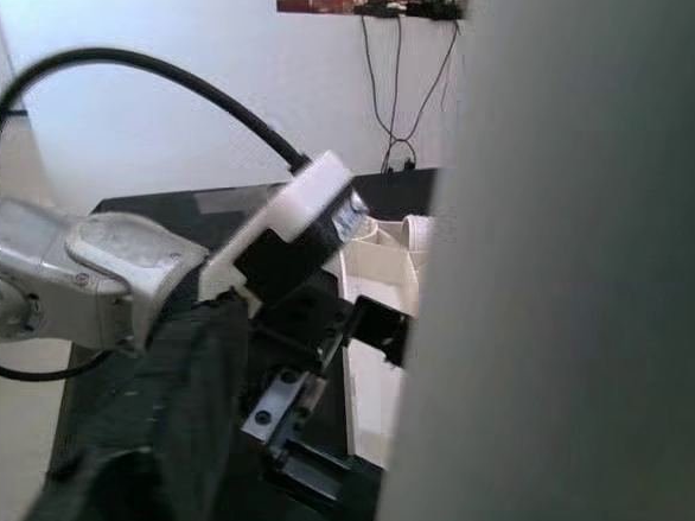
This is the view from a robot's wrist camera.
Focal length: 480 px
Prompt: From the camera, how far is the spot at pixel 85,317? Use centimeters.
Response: 20.7

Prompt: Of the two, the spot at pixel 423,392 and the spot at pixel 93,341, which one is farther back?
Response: spot at pixel 93,341

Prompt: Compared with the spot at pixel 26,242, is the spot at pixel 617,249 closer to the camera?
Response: Yes

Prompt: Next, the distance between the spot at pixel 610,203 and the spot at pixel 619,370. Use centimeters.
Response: 1.6

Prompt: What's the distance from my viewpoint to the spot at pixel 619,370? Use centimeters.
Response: 4.5

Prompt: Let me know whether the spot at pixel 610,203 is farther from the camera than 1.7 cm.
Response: Yes

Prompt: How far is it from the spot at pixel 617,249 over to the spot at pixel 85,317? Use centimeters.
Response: 21.6

